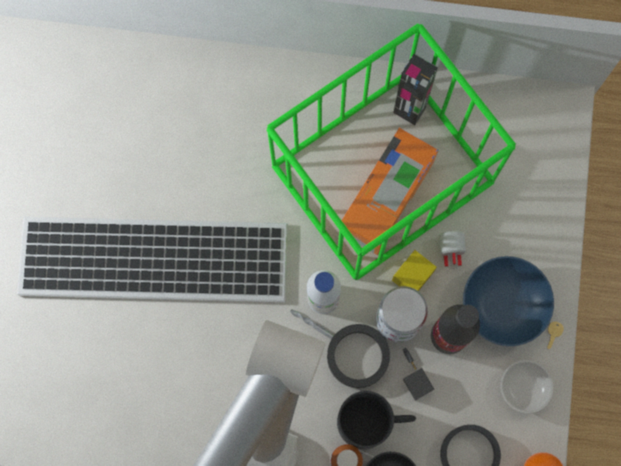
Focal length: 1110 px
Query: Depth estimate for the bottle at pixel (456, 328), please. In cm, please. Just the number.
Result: 161
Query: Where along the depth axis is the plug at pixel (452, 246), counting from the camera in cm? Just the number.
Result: 177
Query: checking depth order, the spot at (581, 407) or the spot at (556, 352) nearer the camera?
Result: spot at (556, 352)
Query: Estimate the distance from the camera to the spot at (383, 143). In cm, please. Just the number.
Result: 185
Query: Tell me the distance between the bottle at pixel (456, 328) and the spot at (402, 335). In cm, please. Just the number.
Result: 11
